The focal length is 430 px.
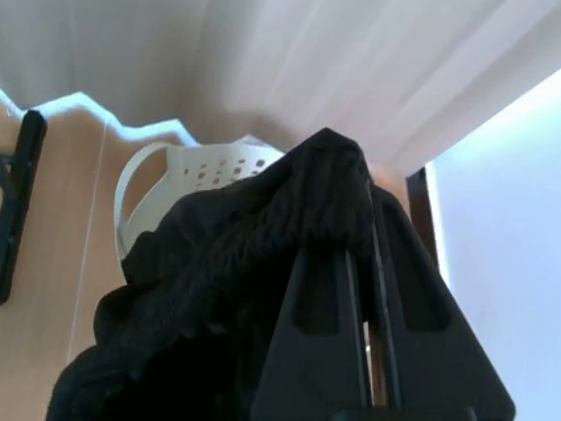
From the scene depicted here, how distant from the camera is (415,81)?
87.5 cm

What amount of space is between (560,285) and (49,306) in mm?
959

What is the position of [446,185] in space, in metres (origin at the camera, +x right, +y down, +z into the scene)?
(0.444, -0.067, 1.101)

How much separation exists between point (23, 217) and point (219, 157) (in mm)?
421

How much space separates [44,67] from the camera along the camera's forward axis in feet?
2.856

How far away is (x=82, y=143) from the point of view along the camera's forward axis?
971 millimetres

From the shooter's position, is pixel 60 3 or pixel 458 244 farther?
pixel 458 244

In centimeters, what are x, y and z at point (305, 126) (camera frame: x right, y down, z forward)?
(6.3, -20.3, 102.9)

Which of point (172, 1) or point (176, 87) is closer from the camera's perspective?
point (172, 1)

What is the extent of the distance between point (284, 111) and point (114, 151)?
38.9 centimetres

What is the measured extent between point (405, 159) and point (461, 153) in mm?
156

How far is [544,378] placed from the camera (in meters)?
0.752

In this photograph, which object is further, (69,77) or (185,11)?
(69,77)

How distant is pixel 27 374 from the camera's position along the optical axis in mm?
784

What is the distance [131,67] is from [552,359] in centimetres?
96.3

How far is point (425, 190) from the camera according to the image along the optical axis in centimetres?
116.1

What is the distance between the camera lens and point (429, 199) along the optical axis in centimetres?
113.8

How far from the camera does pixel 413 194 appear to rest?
1.205 meters

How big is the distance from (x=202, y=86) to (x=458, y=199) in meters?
0.670

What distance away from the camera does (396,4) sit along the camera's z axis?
69.2 cm

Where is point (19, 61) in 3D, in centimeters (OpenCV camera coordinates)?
(-47.7, -27.4, 82.9)
